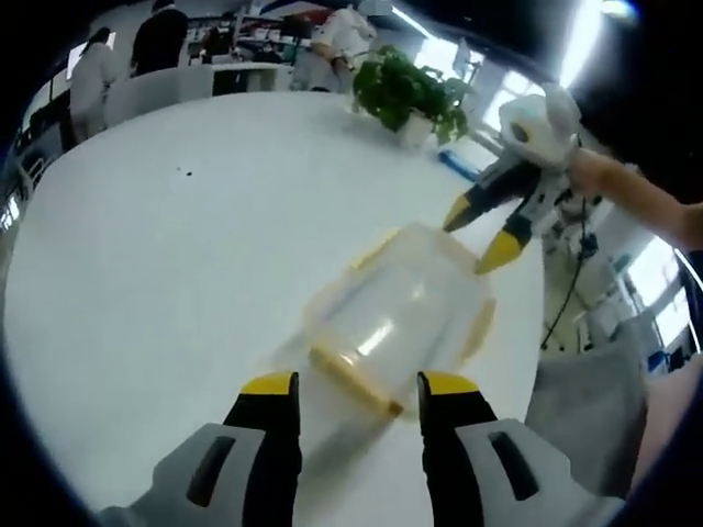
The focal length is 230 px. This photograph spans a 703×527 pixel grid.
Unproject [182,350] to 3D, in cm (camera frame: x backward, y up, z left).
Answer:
(-14.5, -7.3, 14.8)

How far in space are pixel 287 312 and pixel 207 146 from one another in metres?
0.388

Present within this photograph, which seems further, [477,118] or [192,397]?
[477,118]

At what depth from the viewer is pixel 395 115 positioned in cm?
54.5

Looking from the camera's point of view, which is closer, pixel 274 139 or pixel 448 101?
pixel 274 139

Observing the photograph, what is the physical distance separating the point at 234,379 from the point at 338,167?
385 millimetres

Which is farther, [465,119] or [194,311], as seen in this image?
[465,119]

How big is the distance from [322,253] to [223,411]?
0.194 m

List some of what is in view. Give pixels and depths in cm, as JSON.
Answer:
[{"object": "white worktop", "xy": [176, 253], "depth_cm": 19.7}]

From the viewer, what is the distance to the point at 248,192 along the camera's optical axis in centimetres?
29.3

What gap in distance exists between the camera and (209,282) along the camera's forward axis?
194 millimetres

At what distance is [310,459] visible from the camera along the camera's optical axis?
0.417 feet

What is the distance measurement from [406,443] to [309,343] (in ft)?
0.415

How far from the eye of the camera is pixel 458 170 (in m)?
0.648

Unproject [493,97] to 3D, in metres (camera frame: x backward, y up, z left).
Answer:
(-2.637, 2.752, -2.234)

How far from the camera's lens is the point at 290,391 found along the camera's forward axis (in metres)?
0.085

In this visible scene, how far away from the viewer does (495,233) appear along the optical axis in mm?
467

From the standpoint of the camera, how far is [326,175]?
0.382 metres
